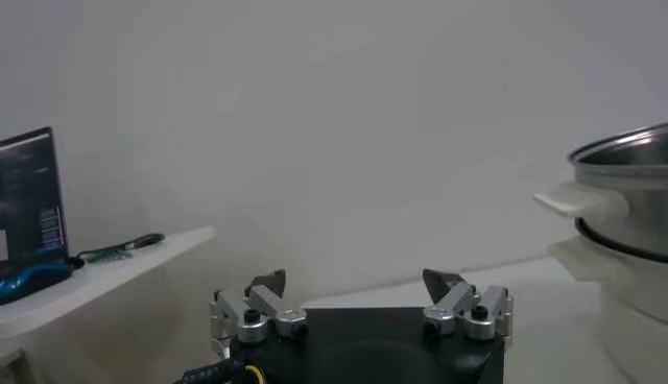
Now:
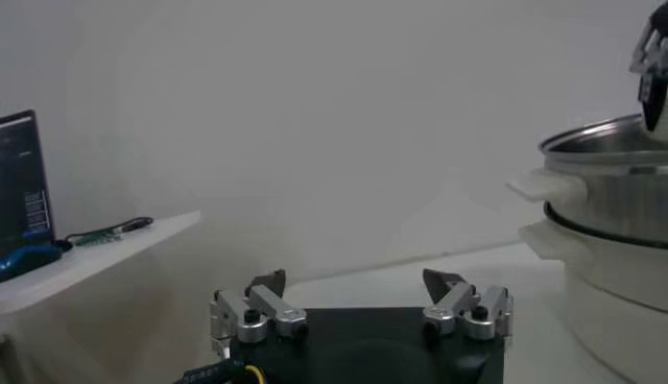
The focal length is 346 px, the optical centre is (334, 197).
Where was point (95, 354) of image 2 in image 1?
[107, 371]
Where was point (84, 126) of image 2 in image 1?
[99, 142]
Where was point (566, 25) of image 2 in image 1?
[587, 32]
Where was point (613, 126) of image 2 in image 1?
[650, 134]
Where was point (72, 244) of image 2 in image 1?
[84, 262]
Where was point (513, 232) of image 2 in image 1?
[535, 246]
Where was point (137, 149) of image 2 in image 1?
[150, 164]
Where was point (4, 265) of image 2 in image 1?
[14, 284]
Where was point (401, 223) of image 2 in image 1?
[417, 238]
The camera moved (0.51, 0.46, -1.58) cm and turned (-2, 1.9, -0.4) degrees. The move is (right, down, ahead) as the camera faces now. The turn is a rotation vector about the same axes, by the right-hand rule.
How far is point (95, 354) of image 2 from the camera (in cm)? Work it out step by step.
In image 1: (107, 371)
Lens distortion: small
Corrected for the turn = (107, 371) rotated by (2, -1.9, 0.4) degrees = (93, 358)
Shift in y = 358 − 354 = 4 px, too small to triangulate
Depth ≈ 89.7 cm
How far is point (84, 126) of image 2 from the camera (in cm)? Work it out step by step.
In image 1: (99, 142)
Lens distortion: small
Corrected for the turn = (99, 142) rotated by (2, -1.9, 0.4) degrees = (81, 126)
Shift in x = 81 − 84 = -3 px, too small to triangulate
Depth ≈ 76.4 cm
